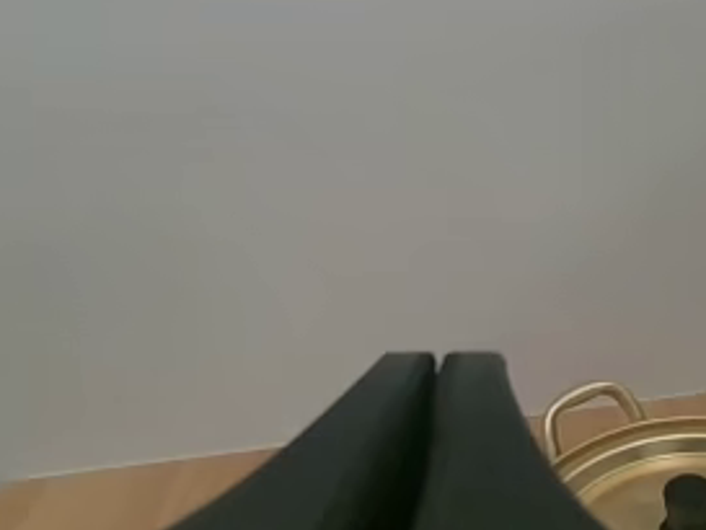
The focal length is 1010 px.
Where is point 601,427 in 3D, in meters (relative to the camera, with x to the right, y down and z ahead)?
(0.153, 0.101, 0.625)

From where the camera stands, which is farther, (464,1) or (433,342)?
(433,342)

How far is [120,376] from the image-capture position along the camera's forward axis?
66.1cm

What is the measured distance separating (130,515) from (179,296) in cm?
13.4

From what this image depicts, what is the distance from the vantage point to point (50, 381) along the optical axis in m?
0.667

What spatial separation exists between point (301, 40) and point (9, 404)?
11.89 inches

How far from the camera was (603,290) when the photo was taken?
0.603m

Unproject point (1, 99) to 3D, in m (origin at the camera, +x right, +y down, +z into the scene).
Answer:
(-0.185, -0.090, 0.574)

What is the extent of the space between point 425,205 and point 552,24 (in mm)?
129

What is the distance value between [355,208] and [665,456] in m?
0.221

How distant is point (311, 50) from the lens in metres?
0.543

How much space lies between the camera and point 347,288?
61.7 cm

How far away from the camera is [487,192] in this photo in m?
0.576

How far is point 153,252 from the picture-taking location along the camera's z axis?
615 millimetres

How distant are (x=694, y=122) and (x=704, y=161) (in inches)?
1.01

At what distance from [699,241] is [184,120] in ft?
0.992

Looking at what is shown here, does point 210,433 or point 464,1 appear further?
point 210,433

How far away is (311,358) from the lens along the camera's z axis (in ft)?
2.112

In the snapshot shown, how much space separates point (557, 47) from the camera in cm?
52.9

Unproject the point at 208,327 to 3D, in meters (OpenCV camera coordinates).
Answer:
(-0.083, 0.035, 0.639)
